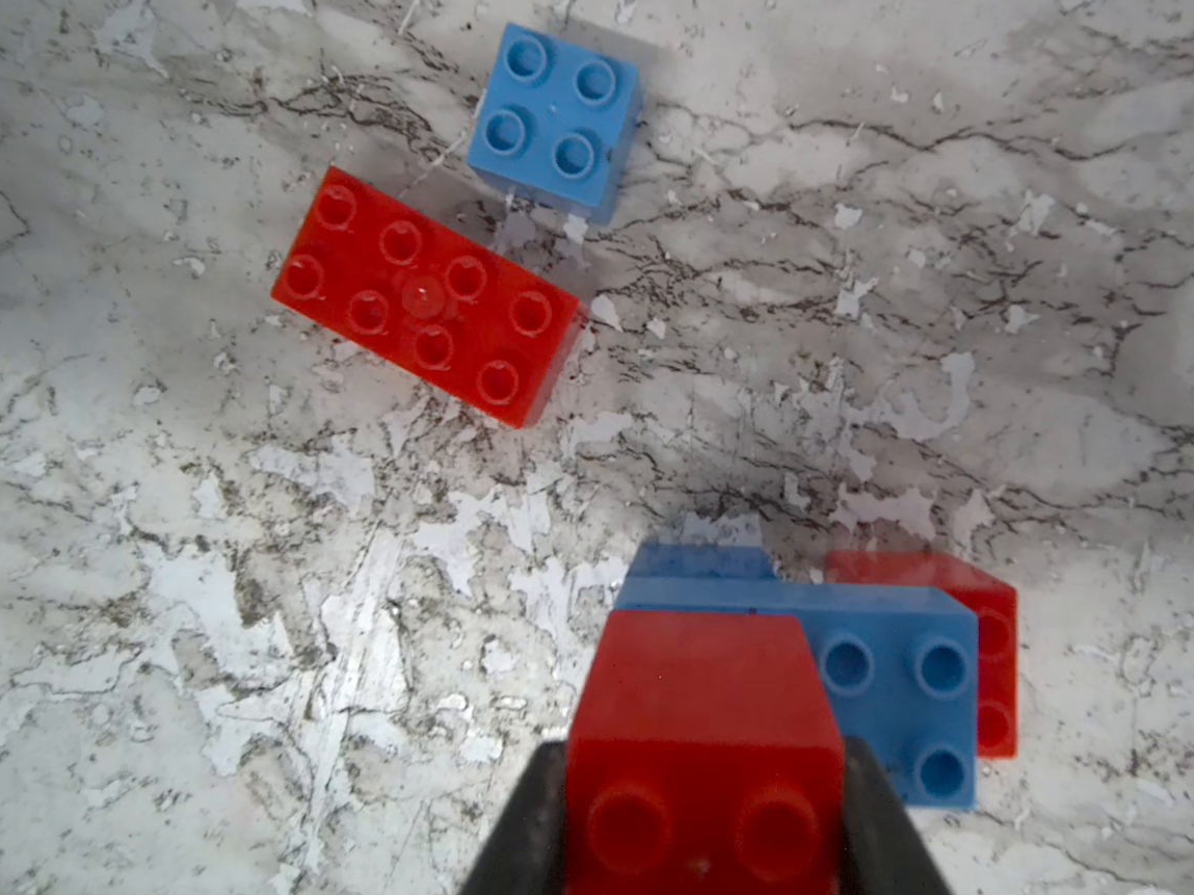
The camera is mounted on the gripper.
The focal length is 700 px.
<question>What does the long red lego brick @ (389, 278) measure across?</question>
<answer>roughly 31 mm</answer>
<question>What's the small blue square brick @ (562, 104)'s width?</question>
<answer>roughly 34 mm</answer>
